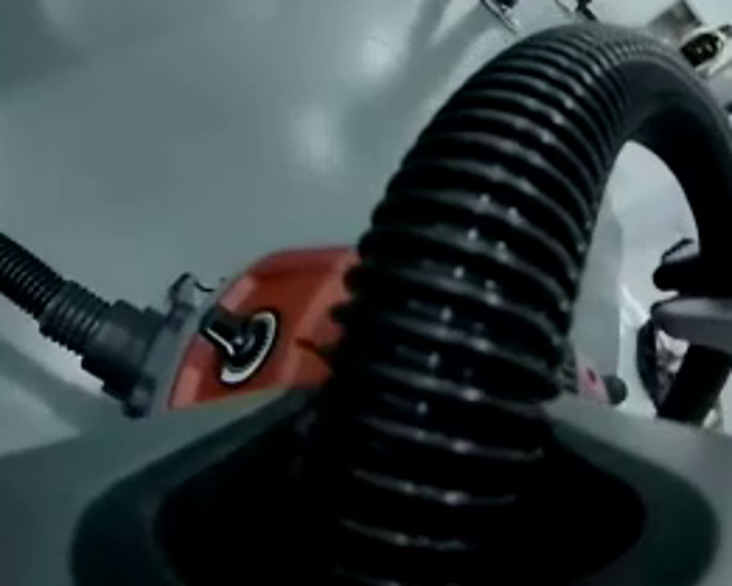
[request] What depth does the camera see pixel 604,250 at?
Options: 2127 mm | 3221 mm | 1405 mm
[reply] 1405 mm
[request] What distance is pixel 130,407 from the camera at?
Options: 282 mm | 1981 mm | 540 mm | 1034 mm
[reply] 282 mm
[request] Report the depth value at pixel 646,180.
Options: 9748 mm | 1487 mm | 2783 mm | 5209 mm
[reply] 1487 mm
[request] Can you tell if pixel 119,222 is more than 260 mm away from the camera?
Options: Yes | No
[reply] Yes
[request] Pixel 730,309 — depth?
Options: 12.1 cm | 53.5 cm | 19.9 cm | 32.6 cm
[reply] 19.9 cm
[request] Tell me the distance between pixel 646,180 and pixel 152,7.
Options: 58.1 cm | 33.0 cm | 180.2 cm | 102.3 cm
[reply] 180.2 cm
